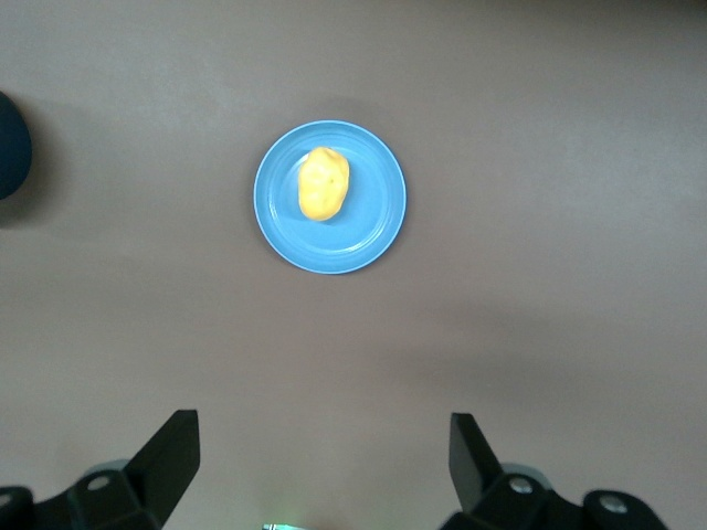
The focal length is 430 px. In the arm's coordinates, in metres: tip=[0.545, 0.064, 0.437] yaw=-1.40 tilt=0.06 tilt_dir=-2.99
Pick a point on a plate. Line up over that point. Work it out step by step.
Plate: pixel (345, 243)
Spot straight below the gripper: (345, 255)
Error right in the picture ≈ 0.000 m
Error up in the picture ≈ 0.017 m
Picture right, in the arm's axes = (cos(yaw), sin(yaw)) = (cos(-1.40), sin(-1.40)) = (0.170, -0.985)
Picture up, in the arm's axes = (-sin(yaw), cos(yaw)) = (0.985, 0.170)
Move = error right × picture right + error up × picture up = 0.000 × (0.170, -0.985) + 0.017 × (0.985, 0.170) = (0.017, 0.003) m
New position = tip + move = (0.545, 0.064) + (0.017, 0.003) = (0.562, 0.067) m
Length of the move = √(0.017² + 0.003²) = 0.017 m
Already lined up (within 0.02 m)? 0.017 < 0.02, so yes
